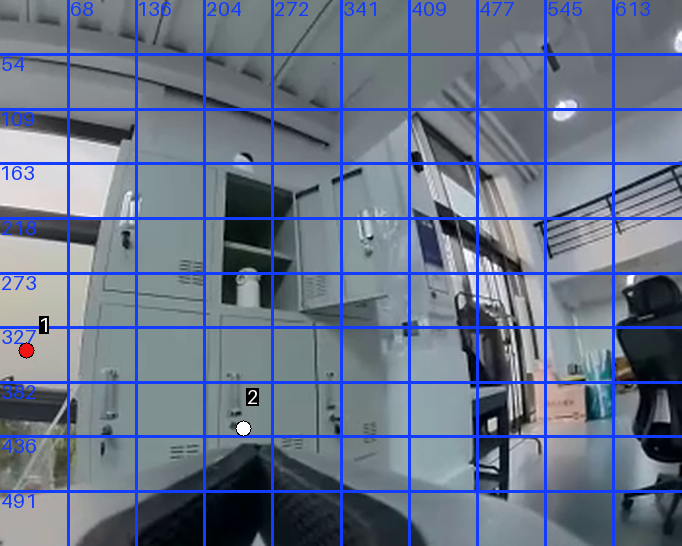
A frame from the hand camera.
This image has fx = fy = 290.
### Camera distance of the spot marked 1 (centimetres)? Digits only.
74.6

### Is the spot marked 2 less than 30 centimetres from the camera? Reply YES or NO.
NO

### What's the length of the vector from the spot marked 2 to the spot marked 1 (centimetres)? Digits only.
107.8

